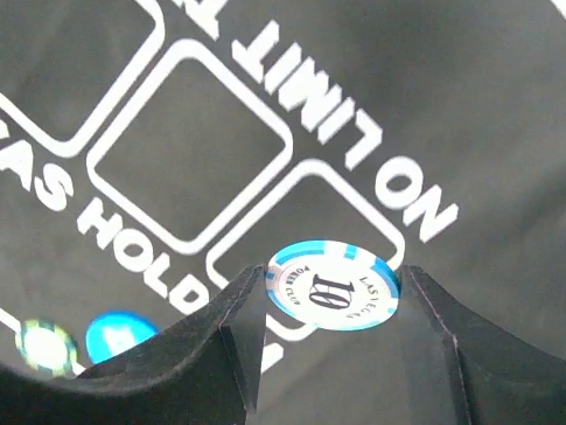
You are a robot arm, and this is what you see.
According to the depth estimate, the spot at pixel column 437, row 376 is 3.8 in from the camera.
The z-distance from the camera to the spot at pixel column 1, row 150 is 11.0 in.
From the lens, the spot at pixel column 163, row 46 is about 9.3 in away.
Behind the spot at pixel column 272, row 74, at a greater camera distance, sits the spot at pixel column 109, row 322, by 3.4 in.
